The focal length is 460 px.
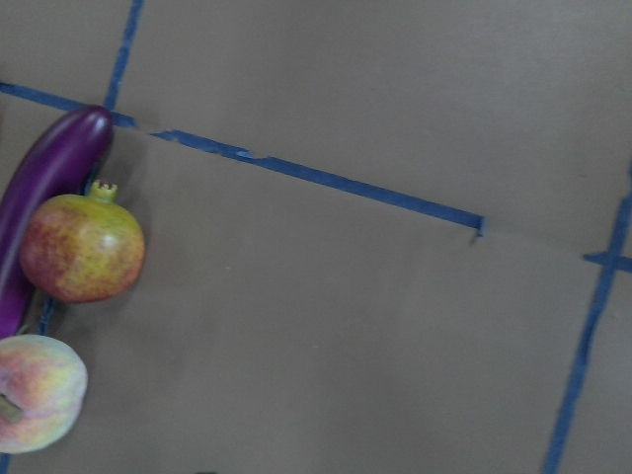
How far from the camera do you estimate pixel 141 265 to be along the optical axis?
34.3 centimetres

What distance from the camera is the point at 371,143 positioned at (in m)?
0.324

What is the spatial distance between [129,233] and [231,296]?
0.285ft

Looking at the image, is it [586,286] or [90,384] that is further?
[90,384]

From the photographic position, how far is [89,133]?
0.347 meters

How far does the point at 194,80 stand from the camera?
0.341 meters

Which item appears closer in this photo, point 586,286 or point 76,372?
point 586,286

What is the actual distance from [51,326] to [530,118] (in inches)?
14.96

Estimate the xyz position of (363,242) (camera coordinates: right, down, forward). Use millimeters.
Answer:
(33, 5, 322)

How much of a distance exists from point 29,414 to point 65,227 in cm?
12.8

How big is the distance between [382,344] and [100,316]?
0.210 m

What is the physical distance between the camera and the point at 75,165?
1.144ft

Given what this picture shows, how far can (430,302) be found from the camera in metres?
0.315

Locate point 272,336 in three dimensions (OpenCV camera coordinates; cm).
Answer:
(-3.2, 7.2, 32.7)

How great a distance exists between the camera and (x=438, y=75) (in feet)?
1.054

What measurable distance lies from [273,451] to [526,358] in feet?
0.614

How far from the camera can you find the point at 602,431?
0.299 metres

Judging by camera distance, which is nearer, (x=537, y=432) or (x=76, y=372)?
(x=537, y=432)

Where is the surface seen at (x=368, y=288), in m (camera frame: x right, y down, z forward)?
(0.036, 0.037, 0.320)

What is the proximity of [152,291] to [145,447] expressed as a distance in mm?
115

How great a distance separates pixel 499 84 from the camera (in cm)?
31.6
